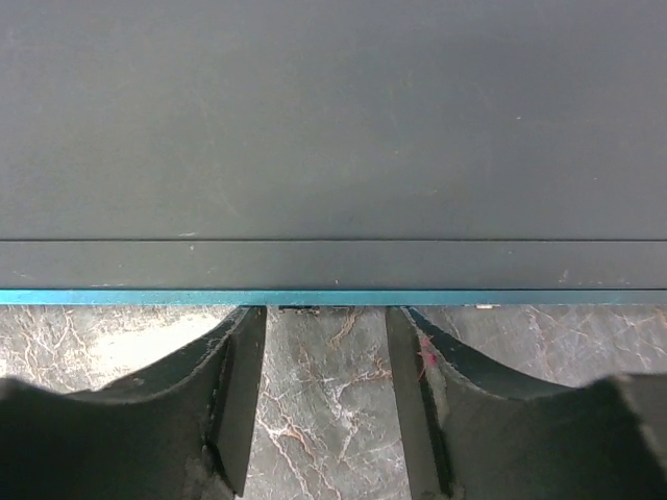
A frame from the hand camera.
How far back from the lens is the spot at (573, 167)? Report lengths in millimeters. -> 128 millimeters
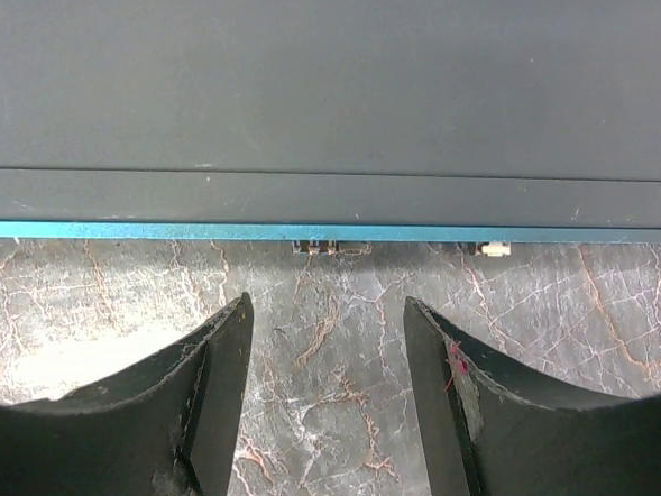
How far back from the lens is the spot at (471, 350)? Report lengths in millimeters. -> 99 millimeters
